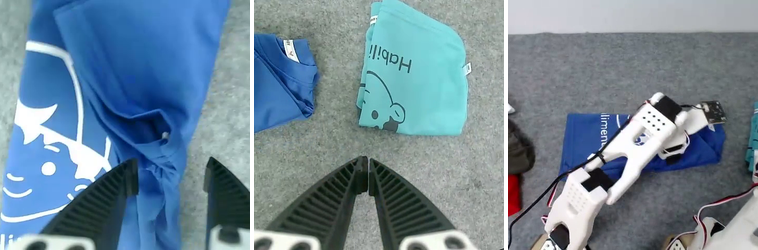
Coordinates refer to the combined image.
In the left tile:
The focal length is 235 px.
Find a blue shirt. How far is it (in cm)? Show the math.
Position in the image: (142, 78)
Edge pixels: (16, 109), (190, 137)
Span in pixels = √((190 − 16)² + (137 − 109)²) = 176 px
Physical span ≈ 11.5 cm
Depth = focal length × physical span ÷ span in pixels = 235 × 11.5 ÷ 176 = 15.4 cm
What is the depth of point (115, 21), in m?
0.14
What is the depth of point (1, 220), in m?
0.19
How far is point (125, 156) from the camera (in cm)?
15.3
